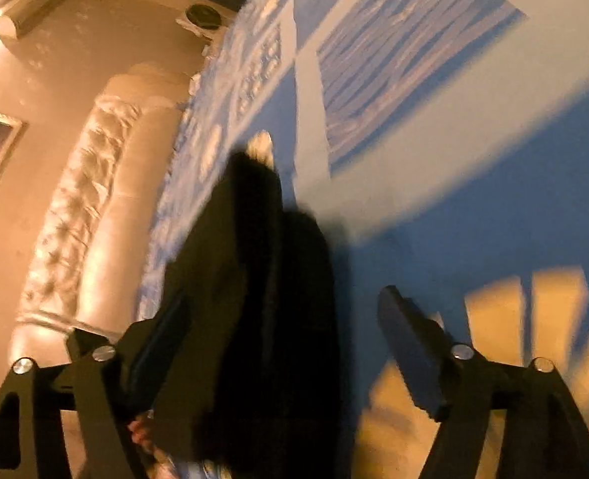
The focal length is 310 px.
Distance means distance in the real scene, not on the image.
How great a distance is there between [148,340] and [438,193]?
0.120 m

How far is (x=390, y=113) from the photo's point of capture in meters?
0.152

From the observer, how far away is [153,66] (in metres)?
1.634

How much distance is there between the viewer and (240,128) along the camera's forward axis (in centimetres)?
43.4

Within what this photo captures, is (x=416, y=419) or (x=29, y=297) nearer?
(x=416, y=419)

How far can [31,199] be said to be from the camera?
1.239 metres

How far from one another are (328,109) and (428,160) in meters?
0.113

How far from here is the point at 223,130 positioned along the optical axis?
548mm

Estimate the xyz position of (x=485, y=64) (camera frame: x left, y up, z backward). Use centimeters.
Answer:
(-8.5, 7.4, -9.9)

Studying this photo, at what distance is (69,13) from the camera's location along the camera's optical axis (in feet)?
5.408

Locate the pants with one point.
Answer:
[265,338]

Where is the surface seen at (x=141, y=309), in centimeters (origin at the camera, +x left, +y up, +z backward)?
(56.8, -27.5, -103.2)

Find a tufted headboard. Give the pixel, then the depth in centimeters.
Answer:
(85, 198), 121.5 centimeters

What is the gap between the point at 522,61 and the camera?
0.081 meters

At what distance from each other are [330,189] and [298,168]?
2.07 inches

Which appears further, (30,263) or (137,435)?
(30,263)

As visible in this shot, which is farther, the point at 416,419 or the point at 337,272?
the point at 337,272

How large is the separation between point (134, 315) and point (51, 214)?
669 millimetres

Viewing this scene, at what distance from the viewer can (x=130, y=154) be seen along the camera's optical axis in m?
1.354
